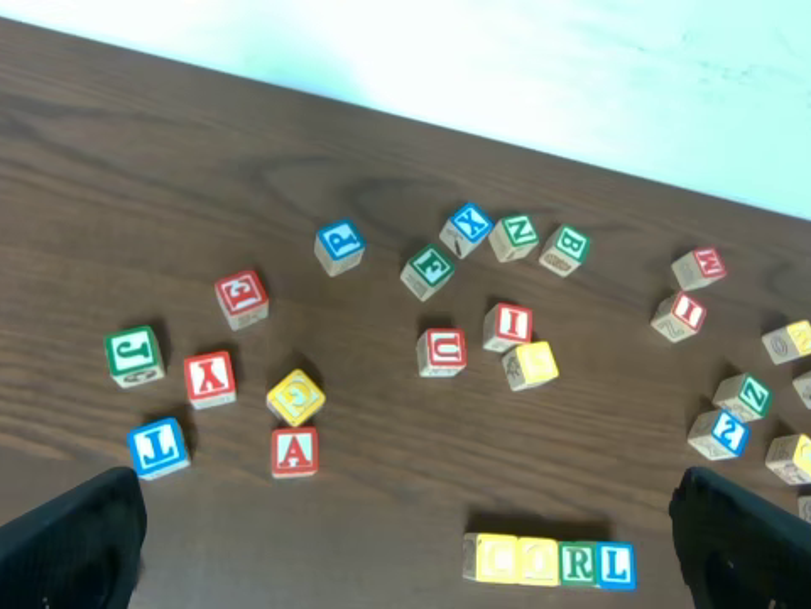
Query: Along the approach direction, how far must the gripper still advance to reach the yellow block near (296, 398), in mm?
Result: approx. 245 mm
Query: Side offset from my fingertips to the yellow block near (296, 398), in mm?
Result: left by 75 mm
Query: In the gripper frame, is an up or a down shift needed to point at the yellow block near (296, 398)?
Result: down
